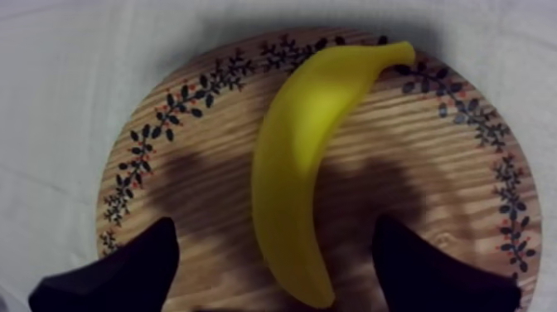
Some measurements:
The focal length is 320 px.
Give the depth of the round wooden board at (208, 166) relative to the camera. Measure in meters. About 0.185 m from the camera.
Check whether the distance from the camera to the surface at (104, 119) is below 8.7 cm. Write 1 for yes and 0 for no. 0
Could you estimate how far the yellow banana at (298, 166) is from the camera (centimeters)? 14.2 cm, roughly.
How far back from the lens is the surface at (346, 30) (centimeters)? 16.2 cm or so.
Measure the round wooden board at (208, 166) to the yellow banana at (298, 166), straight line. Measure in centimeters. About 6.7 cm.
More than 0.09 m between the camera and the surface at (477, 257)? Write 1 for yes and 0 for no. 1
